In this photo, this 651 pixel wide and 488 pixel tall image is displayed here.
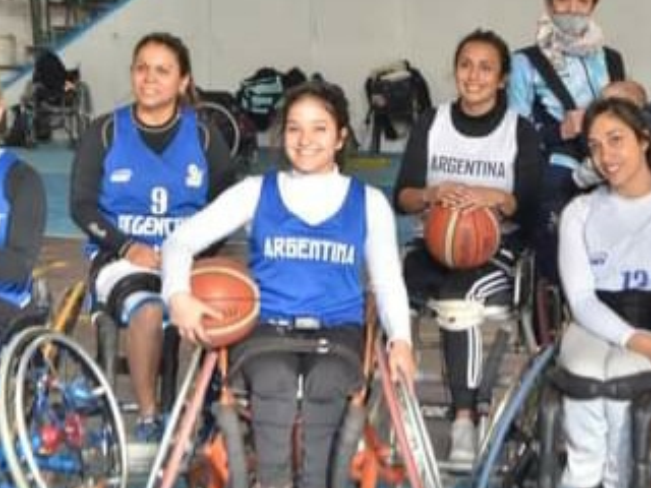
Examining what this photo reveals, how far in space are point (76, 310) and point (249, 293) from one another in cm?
103

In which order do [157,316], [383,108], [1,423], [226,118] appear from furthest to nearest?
[383,108] > [226,118] > [157,316] > [1,423]

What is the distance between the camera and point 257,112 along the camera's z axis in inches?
532

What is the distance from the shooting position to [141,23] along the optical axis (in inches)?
552

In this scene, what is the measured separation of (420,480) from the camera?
12.2ft

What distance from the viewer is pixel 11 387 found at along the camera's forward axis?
3.75 m

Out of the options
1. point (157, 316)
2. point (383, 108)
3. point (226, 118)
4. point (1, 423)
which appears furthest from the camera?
point (383, 108)

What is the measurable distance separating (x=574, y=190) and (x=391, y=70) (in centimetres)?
866

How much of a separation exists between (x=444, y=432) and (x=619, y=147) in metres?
1.50

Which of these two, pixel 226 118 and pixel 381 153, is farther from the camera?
pixel 381 153

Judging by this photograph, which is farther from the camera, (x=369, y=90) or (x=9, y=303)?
(x=369, y=90)

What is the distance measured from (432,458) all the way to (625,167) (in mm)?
907

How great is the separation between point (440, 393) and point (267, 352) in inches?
75.1

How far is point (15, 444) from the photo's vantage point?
3702mm

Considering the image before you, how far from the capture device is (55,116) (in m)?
14.2

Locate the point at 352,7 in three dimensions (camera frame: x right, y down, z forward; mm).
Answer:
(244, -2113, 13801)

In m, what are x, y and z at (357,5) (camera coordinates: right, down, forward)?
(0.28, -2.13, 13.77)

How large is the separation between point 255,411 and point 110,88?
10.7m

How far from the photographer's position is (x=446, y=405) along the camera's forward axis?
16.1 ft

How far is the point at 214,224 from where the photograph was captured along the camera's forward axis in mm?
3994

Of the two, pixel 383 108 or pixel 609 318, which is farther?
pixel 383 108

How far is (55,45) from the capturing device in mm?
14194

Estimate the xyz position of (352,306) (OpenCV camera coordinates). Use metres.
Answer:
(0.07, 0.16, 3.98)
